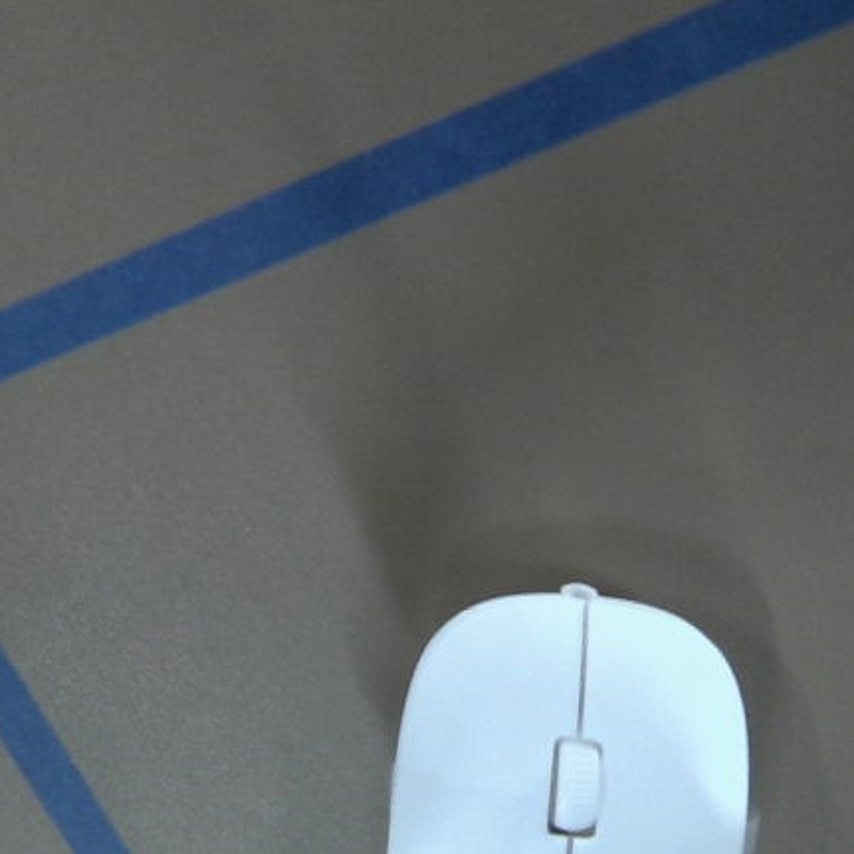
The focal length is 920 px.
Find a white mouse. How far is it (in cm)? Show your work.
Position in the image: (571, 765)
Edges: (399, 751), (747, 751)
Size in the image = 747 - 399 = 348 px
Actual size ≈ 5.8 cm
Distance from the camera = focal length × actual size / size in the image = 920 × 5.8 / 348 = 15.3 cm
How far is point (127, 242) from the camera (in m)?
0.145
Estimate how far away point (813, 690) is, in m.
0.168
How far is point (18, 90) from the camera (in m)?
0.138
